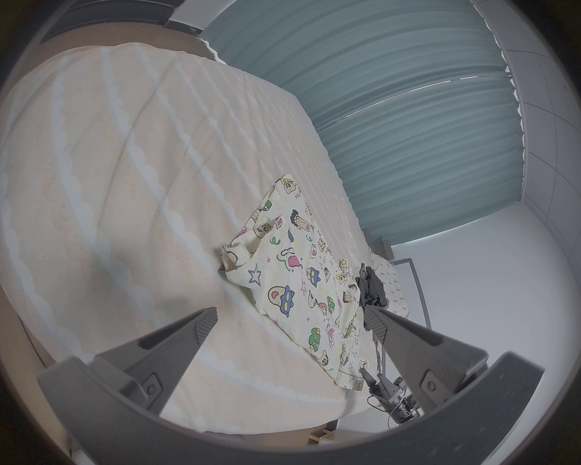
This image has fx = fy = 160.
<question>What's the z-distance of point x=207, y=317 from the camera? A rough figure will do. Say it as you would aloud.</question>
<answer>eight centimetres</answer>
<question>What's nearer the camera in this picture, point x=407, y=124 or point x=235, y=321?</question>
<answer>point x=235, y=321</answer>
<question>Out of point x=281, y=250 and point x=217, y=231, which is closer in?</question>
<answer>point x=217, y=231</answer>
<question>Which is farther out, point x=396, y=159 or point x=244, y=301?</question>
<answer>point x=396, y=159</answer>
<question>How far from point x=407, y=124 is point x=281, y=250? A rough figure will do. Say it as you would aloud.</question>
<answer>one hundred sixty-four centimetres</answer>
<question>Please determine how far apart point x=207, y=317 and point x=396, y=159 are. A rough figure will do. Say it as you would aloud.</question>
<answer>one hundred seventy-five centimetres</answer>
